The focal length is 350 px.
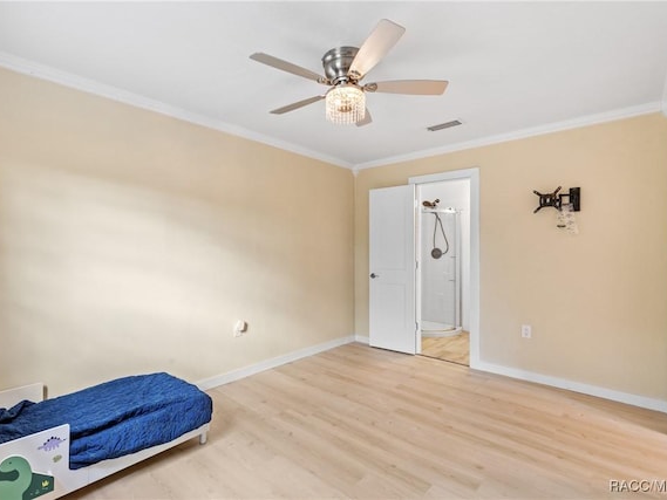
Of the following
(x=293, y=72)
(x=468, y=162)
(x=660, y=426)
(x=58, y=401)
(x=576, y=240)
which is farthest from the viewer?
(x=468, y=162)

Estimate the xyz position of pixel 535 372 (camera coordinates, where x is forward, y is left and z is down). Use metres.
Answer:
(3.29, -1.84, 1.13)

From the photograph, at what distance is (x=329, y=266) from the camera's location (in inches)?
168

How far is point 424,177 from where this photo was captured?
3.97 meters

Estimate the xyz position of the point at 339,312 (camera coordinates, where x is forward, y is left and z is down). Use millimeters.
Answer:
(4423, -65, 780)

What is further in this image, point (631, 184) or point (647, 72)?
point (631, 184)

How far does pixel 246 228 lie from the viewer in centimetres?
331

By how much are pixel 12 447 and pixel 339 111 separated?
2.24 meters

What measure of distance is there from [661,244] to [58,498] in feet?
13.7

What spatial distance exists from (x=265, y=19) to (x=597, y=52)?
1827 mm

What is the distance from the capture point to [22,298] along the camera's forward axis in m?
2.08

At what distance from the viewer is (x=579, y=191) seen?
10.0ft

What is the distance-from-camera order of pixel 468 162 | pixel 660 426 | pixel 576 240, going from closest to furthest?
pixel 660 426, pixel 576 240, pixel 468 162

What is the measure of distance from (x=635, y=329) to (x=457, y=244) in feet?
8.89

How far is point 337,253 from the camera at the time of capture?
4379mm

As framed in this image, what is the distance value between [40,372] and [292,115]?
2548 millimetres

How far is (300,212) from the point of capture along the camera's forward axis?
153 inches

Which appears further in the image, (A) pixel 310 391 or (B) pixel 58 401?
(A) pixel 310 391

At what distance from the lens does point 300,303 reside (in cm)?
389

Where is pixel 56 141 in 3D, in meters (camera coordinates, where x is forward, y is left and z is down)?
(2.21, 1.79, -0.70)

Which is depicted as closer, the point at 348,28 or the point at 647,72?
the point at 348,28

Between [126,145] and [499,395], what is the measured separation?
3535 millimetres

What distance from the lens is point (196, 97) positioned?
2.58m
